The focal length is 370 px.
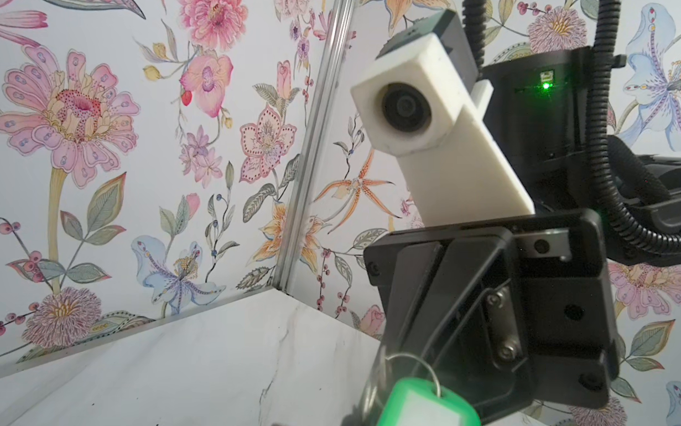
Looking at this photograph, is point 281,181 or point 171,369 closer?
point 171,369

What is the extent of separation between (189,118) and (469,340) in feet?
1.919

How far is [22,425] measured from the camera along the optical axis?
389 mm

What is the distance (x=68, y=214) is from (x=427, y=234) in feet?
1.663

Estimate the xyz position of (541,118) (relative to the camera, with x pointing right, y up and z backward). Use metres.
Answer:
(0.106, 0.046, -0.190)

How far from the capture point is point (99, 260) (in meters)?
0.548

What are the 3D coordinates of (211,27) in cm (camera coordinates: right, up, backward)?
(-19.8, 26.8, -60.4)

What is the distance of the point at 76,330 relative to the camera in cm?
54.6

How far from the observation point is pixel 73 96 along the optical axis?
47.0 cm

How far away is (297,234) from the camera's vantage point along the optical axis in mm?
923

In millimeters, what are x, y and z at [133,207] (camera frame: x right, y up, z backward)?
(-302, 6, -572)

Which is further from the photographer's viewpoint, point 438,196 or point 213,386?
point 213,386

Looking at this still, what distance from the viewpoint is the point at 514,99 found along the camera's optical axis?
0.194 metres

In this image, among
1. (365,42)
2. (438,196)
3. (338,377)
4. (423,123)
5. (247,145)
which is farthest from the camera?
(365,42)

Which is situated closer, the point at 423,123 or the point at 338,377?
the point at 423,123

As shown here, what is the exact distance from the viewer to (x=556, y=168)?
0.194 meters

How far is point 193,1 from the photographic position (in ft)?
1.859

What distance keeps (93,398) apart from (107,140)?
298mm

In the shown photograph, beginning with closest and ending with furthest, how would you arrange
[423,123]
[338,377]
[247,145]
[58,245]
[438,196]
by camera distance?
[423,123] → [438,196] → [58,245] → [338,377] → [247,145]

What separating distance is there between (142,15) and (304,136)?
1.384 ft

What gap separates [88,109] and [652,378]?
0.942 metres

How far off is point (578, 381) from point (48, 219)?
568mm

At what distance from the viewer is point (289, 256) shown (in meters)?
0.927
